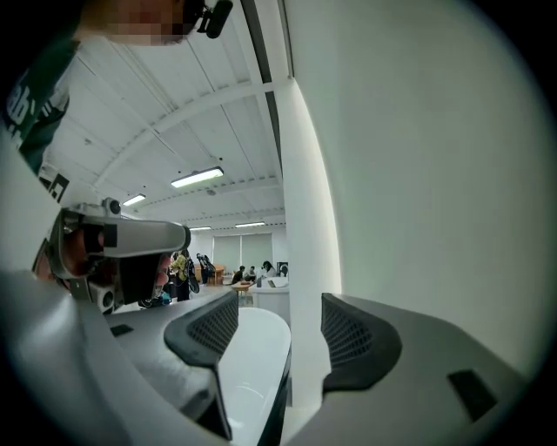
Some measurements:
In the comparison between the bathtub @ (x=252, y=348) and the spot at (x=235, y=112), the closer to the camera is the bathtub @ (x=252, y=348).
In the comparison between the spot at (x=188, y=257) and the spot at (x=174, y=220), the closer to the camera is the spot at (x=188, y=257).
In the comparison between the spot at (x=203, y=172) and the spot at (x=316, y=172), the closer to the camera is the spot at (x=316, y=172).
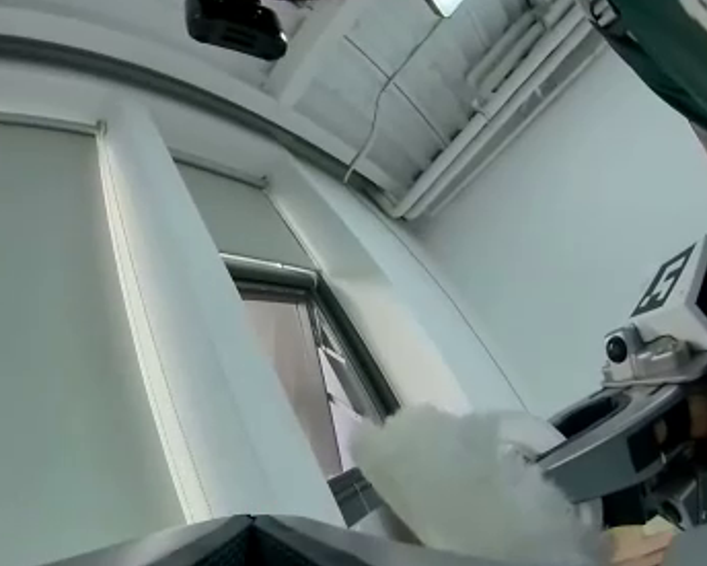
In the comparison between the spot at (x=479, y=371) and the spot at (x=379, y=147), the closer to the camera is the spot at (x=479, y=371).
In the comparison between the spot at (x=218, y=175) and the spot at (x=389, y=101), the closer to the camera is the spot at (x=218, y=175).
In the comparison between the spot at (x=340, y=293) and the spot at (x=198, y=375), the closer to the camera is the spot at (x=198, y=375).
